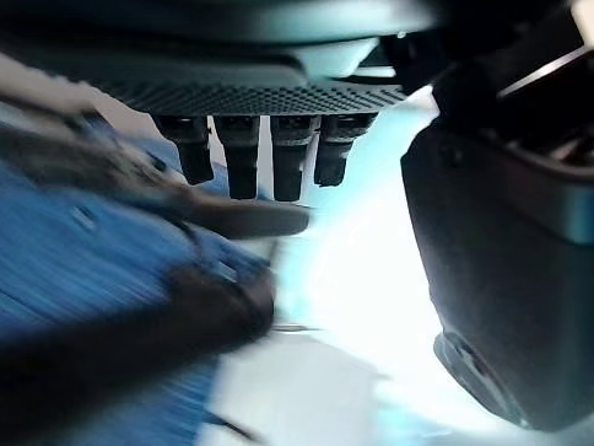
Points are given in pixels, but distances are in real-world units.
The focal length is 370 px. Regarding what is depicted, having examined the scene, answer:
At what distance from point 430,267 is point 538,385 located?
29 millimetres

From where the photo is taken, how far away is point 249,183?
165mm

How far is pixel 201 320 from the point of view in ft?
0.502

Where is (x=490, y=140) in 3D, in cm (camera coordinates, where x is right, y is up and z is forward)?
(2.9, 1.2, 5.8)

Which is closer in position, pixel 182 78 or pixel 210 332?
pixel 182 78

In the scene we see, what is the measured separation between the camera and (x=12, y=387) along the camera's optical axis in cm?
8.5

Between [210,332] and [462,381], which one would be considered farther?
[210,332]

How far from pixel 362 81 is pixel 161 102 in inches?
1.50

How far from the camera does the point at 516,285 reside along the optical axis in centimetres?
6.5

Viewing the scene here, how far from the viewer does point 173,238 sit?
244mm

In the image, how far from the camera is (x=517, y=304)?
6.7 centimetres

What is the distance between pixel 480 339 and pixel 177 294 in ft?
0.417

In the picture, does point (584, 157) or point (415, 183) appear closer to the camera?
point (584, 157)

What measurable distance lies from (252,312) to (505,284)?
13.3 centimetres

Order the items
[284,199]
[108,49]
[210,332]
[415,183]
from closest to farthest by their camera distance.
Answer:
[108,49]
[415,183]
[210,332]
[284,199]

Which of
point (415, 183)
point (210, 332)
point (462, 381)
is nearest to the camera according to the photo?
point (415, 183)

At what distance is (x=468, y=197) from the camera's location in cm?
6.5

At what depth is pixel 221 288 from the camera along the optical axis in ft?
0.599

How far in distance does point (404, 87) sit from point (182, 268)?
0.603ft

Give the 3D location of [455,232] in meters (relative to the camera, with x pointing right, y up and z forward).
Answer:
(0.030, -0.002, 0.071)

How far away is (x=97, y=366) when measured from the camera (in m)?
0.101

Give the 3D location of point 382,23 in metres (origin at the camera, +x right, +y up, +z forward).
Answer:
(0.011, 0.027, 0.052)

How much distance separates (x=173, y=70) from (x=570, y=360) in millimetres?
80
